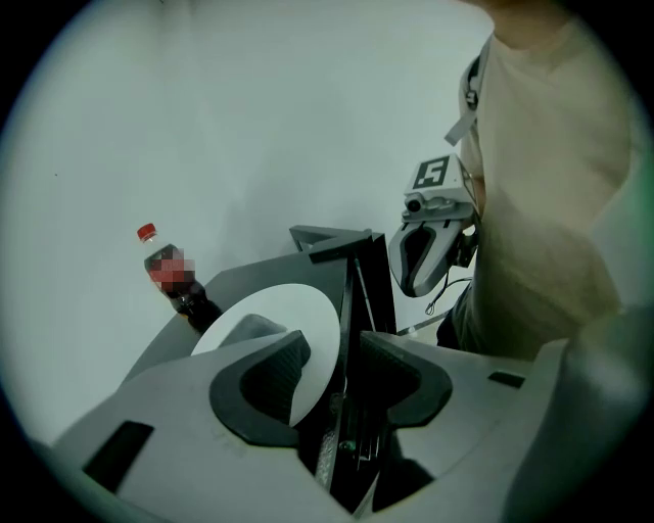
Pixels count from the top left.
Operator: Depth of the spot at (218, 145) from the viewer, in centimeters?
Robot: 39.4
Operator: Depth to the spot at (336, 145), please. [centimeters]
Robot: 47.0
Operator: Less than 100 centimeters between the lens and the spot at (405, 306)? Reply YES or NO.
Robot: YES
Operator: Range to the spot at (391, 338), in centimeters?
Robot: 7.8
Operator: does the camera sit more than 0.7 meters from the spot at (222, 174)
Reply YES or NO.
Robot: NO
